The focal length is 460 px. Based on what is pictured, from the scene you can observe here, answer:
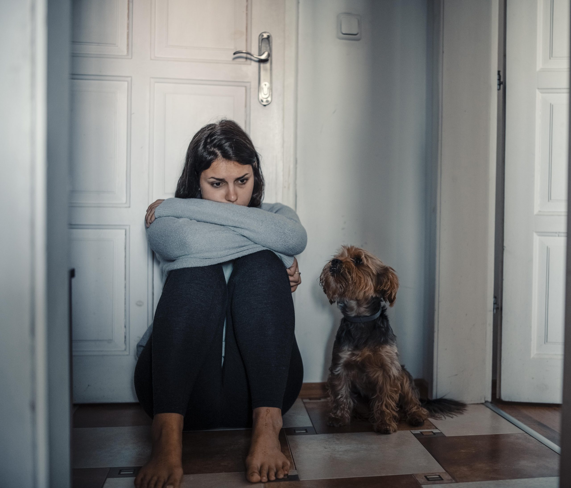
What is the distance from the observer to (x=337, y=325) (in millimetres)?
1896

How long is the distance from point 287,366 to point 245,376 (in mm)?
146

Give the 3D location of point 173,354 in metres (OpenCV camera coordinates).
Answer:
(-0.27, 0.27, 1.11)

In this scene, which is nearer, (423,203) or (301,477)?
(301,477)

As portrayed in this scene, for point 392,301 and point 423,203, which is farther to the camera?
point 423,203

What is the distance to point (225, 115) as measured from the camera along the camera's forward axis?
1814mm

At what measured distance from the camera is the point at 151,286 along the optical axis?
182cm

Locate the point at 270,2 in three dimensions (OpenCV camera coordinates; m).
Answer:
(-0.06, -0.96, 1.81)

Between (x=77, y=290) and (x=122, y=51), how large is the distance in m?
0.94

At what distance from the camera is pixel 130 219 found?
180 centimetres

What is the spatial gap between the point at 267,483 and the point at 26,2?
3.49 feet

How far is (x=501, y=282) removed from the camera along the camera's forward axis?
5.90 ft

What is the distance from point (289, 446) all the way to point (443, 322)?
774 millimetres

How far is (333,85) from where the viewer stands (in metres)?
1.86

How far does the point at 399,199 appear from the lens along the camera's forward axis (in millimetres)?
1917

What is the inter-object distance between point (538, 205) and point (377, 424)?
1021 mm

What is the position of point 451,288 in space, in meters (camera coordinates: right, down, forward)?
(0.63, 0.17, 1.74)

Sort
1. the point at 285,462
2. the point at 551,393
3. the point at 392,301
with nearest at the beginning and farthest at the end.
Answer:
the point at 285,462 → the point at 392,301 → the point at 551,393

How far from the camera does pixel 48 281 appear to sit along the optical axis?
2.21 feet

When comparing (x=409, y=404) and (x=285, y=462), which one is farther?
(x=409, y=404)

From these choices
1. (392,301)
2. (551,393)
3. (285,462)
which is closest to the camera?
(285,462)

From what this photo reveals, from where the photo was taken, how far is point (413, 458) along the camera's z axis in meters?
1.25

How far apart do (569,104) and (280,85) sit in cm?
122
